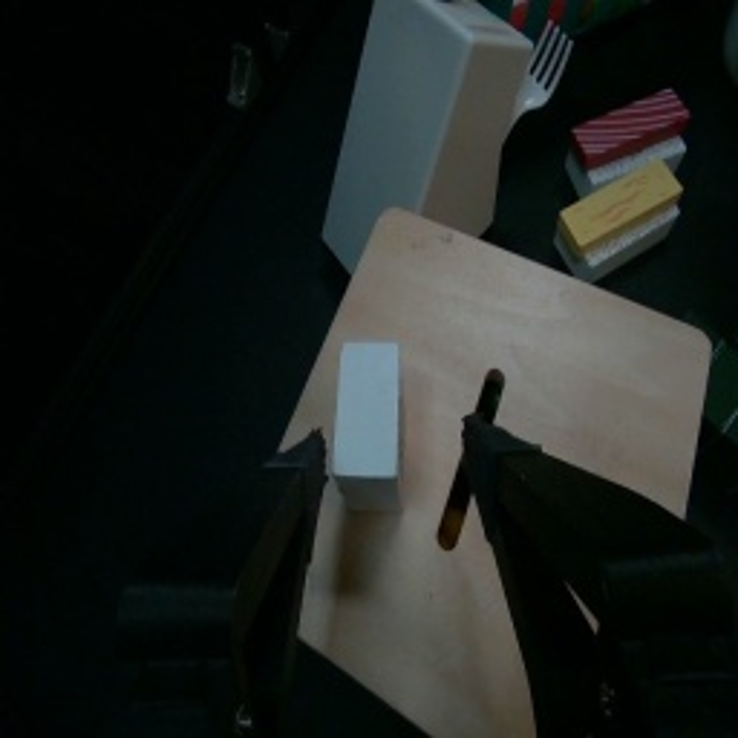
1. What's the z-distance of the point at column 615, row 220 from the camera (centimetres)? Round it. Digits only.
27
